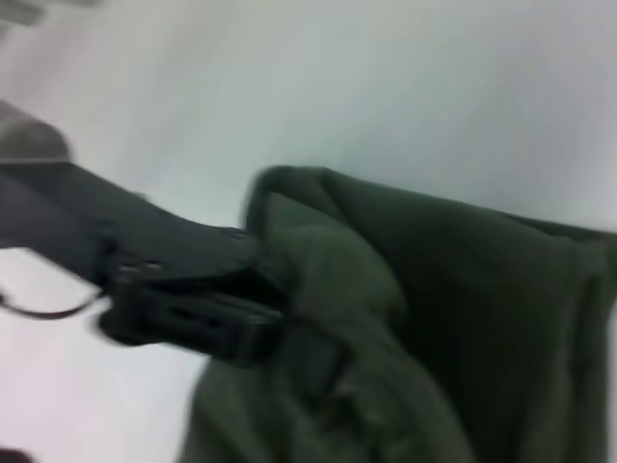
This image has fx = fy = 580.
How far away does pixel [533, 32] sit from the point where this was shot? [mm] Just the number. 377
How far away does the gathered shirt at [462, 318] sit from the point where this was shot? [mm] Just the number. 325
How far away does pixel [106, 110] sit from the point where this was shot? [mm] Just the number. 599
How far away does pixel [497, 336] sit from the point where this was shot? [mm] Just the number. 313
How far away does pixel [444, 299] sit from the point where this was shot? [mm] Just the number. 332
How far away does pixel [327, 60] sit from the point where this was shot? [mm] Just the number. 455
